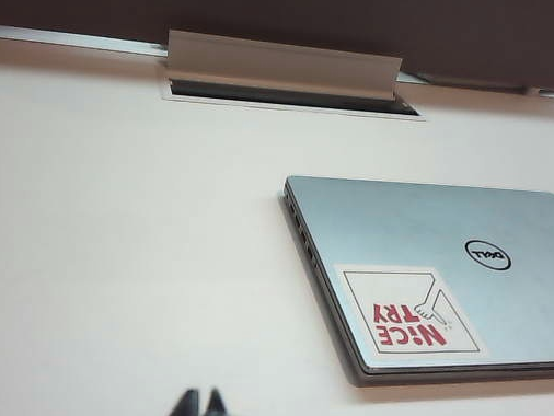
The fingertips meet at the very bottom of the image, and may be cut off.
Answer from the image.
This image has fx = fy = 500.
Could you estimate how far the laptop is from the fingertips of the gripper? Answer in meters. Answer: 0.350 metres
